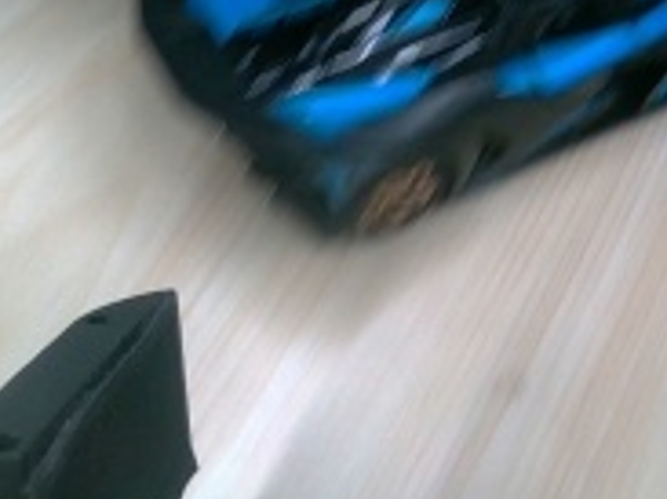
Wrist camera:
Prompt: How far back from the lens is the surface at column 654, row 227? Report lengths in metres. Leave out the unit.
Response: 0.162

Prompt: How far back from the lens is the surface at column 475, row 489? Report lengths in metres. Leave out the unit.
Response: 0.132

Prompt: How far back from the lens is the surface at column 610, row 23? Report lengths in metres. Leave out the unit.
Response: 0.159

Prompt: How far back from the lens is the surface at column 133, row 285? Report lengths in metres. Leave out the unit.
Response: 0.156

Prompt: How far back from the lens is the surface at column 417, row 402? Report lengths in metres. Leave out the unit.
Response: 0.142

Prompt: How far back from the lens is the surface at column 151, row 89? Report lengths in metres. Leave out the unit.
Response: 0.185

